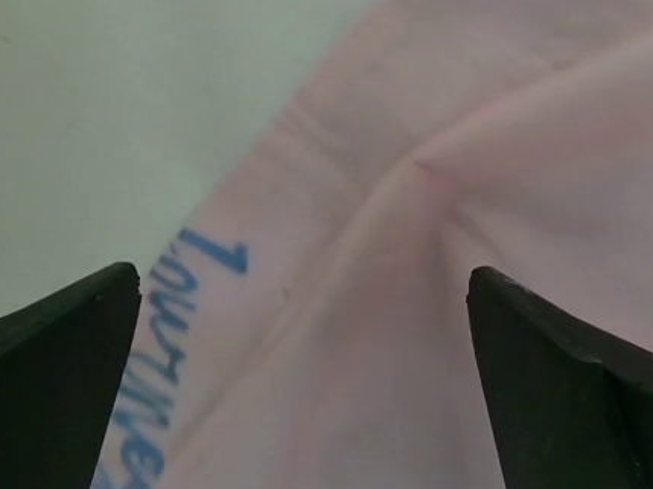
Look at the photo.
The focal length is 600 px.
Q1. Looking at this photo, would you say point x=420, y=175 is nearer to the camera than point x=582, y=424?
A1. No

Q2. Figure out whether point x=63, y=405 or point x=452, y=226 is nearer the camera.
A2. point x=63, y=405

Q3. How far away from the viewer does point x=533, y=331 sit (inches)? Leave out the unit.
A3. 4.1

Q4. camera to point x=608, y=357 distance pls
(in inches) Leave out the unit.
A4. 3.5

